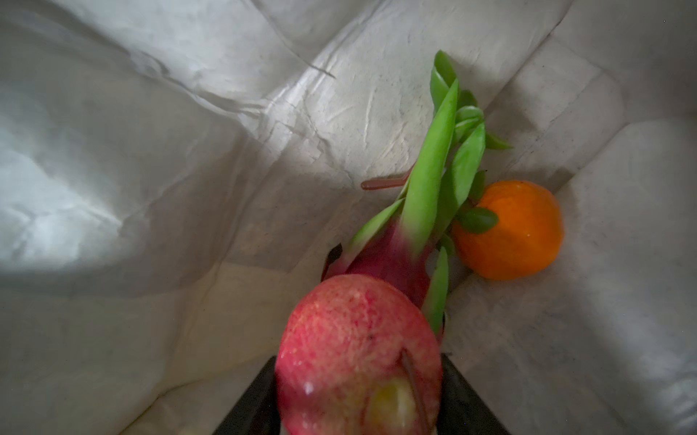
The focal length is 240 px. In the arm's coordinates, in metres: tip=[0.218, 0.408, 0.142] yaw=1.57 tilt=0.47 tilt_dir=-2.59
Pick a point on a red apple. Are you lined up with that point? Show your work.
Red apple: at (358, 350)
Going straight down, the gripper lands at: (351, 366)
Error right in the picture ≈ 0.008 m
Error up in the picture ≈ 0.019 m
Picture right, in the arm's axes = (cos(yaw), sin(yaw)) = (cos(1.57), sin(1.57)) = (0.001, 1.000)
Picture up, in the arm's axes = (-sin(yaw), cos(yaw)) = (-1.000, 0.001)
Move = error right × picture right + error up × picture up = 0.008 × (0.001, 1.000) + 0.019 × (-1.000, 0.001) = (-0.019, 0.008) m
Goal = tip + move = (0.218, 0.408) + (-0.019, 0.008) = (0.199, 0.416) m
Distance to move = √((-0.019)² + 0.008²) = 0.021 m
Lined up (within 0.02 m)? 0.021 ≥ 0.02, so no
